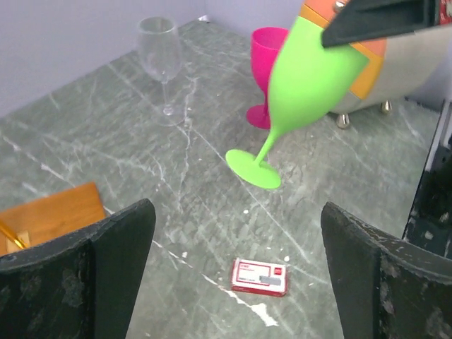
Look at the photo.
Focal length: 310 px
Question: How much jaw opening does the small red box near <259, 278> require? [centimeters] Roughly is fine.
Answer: Maybe 4 cm.

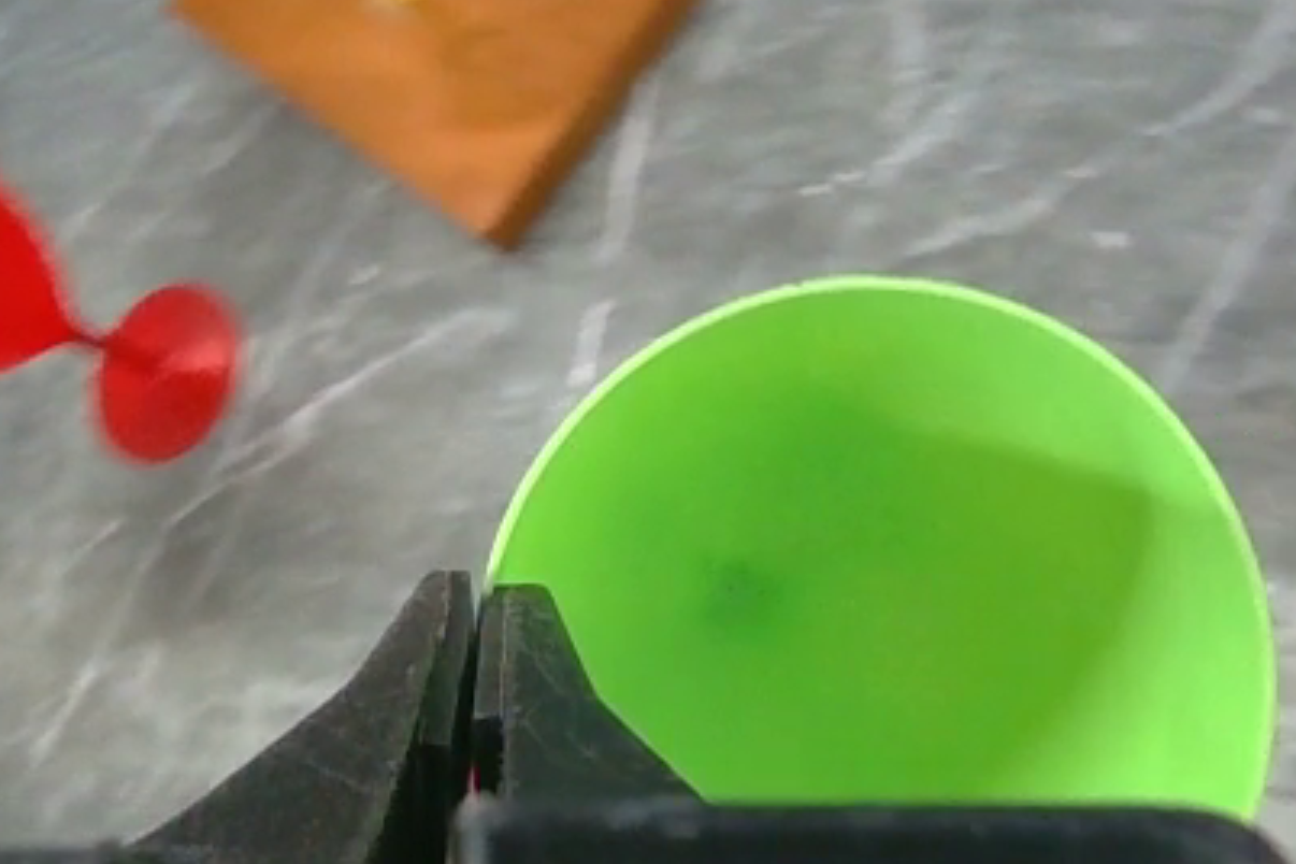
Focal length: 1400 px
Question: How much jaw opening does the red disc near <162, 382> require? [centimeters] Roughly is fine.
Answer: Maybe 7 cm.

